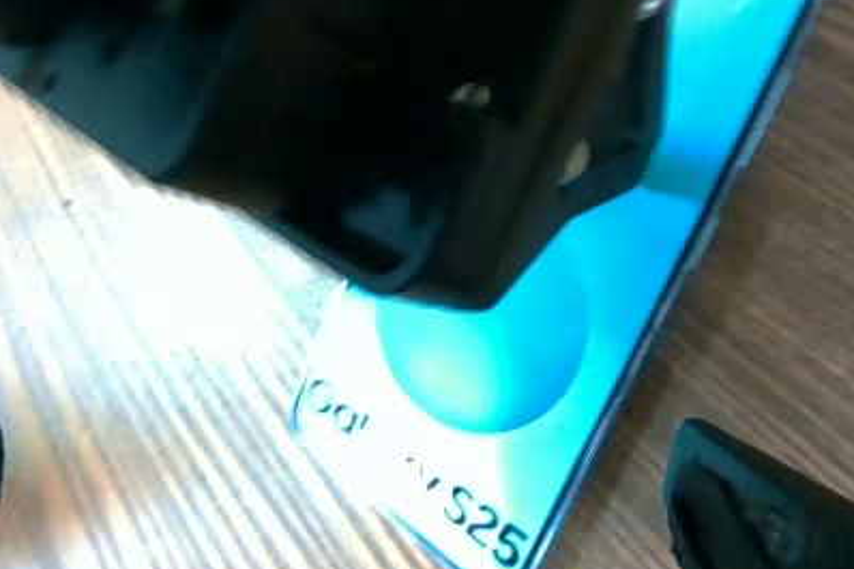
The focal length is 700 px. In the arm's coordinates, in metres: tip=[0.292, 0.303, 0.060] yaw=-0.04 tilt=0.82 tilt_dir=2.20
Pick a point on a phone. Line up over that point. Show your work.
Phone: pixel (449, 432)
Going straight down, the gripper lands at: (510, 405)
Gap right in the picture ≈ -0.015 m
Gap up in the picture ≈ -0.008 m
Picture right, in the arm's axes = (cos(yaw), sin(yaw)) = (cos(-0.04), sin(-0.04)) = (0.999, -0.040)
Picture up, in the arm's axes = (-sin(yaw), cos(yaw)) = (0.040, 0.999)
Move = gap right × picture right + gap up × picture up = -0.015 × (0.999, -0.040) + (-0.008) × (0.040, 0.999) = (-0.015, -0.007) m
Target = tip + move = (0.292, 0.303) + (-0.015, -0.007) = (0.277, 0.296) m
Distance to move = √((-0.015)² + (-0.007)²) = 0.017 m
Lined up to begin with (within 0.02 m)? 0.017 < 0.02, so yes
